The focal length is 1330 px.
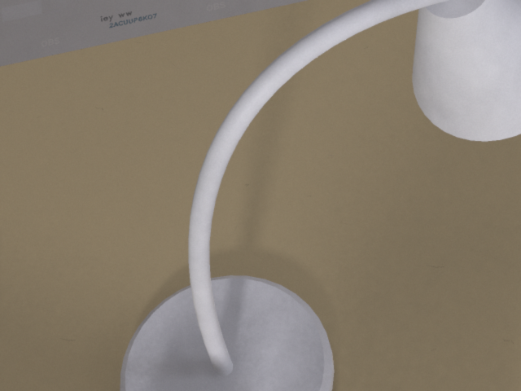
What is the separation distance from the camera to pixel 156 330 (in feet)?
3.098

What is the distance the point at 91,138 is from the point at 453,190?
0.965ft

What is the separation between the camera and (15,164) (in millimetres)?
1067

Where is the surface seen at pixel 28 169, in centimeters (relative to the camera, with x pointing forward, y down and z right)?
(106.2, -2.0, -18.6)

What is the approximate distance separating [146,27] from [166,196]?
1.332 meters

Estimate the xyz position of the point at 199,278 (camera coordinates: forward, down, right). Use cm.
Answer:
(80.9, 5.0, -3.7)

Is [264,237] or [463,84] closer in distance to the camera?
[463,84]

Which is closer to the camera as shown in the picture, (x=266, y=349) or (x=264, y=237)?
(x=266, y=349)

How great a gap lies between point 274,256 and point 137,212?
11.7 centimetres

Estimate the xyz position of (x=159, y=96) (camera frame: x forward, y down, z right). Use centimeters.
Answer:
(107.9, -8.0, -8.2)

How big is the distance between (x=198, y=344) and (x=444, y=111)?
26.3 centimetres

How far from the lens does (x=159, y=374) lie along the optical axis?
92.6 cm

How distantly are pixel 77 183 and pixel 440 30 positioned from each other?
40.6 cm

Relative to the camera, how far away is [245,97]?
0.710 metres

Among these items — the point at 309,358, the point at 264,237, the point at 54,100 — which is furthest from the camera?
the point at 54,100

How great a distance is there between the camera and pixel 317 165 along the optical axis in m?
1.017

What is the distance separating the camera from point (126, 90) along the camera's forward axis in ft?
3.570

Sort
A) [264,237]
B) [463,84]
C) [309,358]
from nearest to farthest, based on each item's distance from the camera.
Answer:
[463,84] < [309,358] < [264,237]

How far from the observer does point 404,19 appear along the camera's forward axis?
3.534 feet

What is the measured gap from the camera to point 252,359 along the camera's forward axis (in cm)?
91.9

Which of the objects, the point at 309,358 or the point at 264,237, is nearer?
the point at 309,358

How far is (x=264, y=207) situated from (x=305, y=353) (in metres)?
0.137

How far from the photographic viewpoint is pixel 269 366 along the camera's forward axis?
0.914 metres
